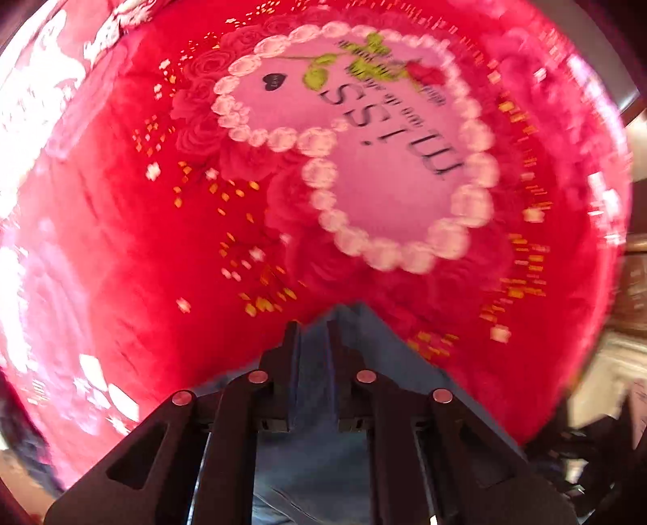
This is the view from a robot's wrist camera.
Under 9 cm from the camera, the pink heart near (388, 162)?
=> nope
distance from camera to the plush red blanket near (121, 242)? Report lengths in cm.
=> 16.1
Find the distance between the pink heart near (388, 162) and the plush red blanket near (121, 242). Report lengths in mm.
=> 213
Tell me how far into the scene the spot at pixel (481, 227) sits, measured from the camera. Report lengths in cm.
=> 14.8
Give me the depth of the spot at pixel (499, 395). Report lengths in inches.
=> 5.7
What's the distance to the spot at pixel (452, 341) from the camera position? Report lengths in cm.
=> 15.0
